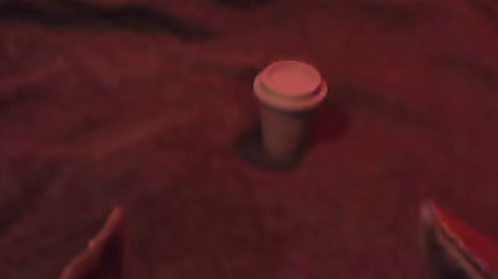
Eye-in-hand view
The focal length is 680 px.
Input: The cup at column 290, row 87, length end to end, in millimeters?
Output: Around 48 millimeters, longest side.
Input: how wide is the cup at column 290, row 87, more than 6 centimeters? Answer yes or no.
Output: No
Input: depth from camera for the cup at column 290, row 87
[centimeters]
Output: Its depth is about 33.1 centimeters.
